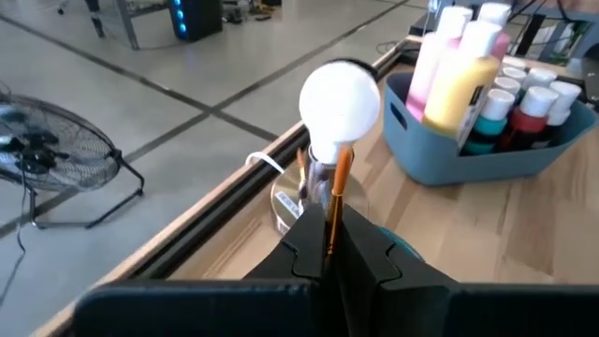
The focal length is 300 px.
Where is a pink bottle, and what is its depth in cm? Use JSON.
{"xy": [442, 40], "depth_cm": 28.7}
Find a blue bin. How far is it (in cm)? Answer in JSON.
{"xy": [423, 149], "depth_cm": 31.0}
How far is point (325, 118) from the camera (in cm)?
21.0
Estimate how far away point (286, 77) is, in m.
2.54
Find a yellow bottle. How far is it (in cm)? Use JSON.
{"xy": [469, 66], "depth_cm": 26.4}
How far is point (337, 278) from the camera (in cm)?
8.9
